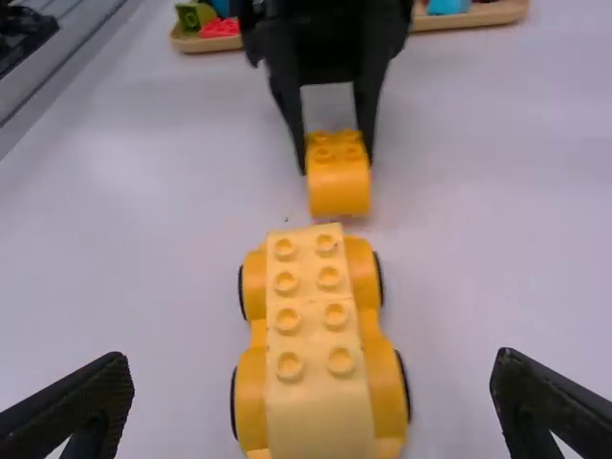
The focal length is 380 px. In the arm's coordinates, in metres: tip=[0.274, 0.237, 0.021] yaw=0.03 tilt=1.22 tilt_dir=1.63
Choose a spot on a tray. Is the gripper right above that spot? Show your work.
Tray: at (187, 47)
Where the gripper would land: (315, 404)
Offset right in the image ≈ -0.128 m
Offset up in the image ≈ 0.366 m
Image right, in the arm's axes = (cos(yaw), sin(yaw)) = (cos(0.03), sin(0.03)) = (1.000, 0.030)
Image up, in the arm's axes = (-sin(yaw), cos(yaw)) = (-0.030, 1.000)
Move = offset right · image right + offset up · image up = -0.128 · (1.000, 0.030) + 0.366 · (-0.030, 1.000) = (-0.139, 0.362) m
Target = tip + move = (0.274, 0.237) + (-0.139, 0.362) = (0.135, 0.599) m
Length of the move = √((-0.139)² + 0.362²) = 0.388 m
Lined up (within 0.02 m)? 0.388 ≥ 0.02, so no
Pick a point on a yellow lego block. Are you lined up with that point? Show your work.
Yellow lego block: at (337, 157)
Where the gripper would land: (315, 404)
Offset right in the image ≈ 0.014 m
Offset up in the image ≈ 0.126 m
Image right, in the arm's axes = (cos(yaw), sin(yaw)) = (cos(0.03), sin(0.03)) = (1.000, 0.030)
Image up, in the arm's axes = (-sin(yaw), cos(yaw)) = (-0.030, 1.000)
Move = offset right · image right + offset up · image up = 0.014 · (1.000, 0.030) + 0.126 · (-0.030, 1.000) = (0.010, 0.126) m
Target = tip + move = (0.274, 0.237) + (0.010, 0.126) = (0.284, 0.363) m
Length of the move = √(0.010² + 0.126²) = 0.126 m
Lined up (within 0.02 m)? 0.126 ≥ 0.02, so no
